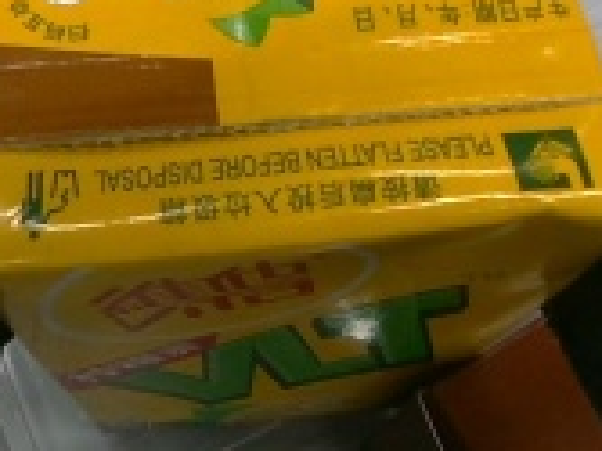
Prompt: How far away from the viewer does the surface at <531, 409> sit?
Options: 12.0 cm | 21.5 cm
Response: 12.0 cm

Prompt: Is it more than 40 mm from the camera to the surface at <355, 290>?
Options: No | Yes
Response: Yes

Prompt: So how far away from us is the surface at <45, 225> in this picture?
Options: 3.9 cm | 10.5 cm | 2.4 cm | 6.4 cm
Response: 6.4 cm

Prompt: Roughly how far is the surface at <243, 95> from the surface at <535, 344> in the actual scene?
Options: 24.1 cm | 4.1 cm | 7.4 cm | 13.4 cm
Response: 7.4 cm

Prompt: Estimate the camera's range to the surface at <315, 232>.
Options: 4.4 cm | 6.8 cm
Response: 6.8 cm

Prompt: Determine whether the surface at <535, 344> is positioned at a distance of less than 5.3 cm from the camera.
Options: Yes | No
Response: No

